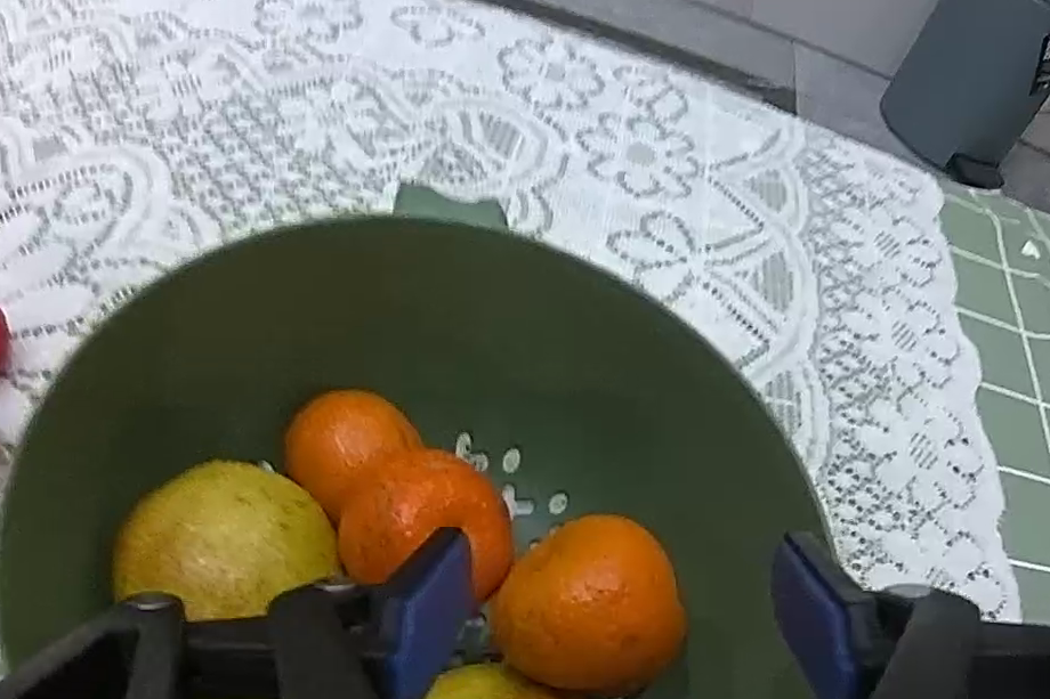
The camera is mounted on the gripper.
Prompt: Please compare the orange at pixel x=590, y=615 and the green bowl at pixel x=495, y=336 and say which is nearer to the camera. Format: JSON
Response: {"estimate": "orange"}

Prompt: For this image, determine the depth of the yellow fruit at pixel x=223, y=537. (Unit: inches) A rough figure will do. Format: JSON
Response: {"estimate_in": 7}

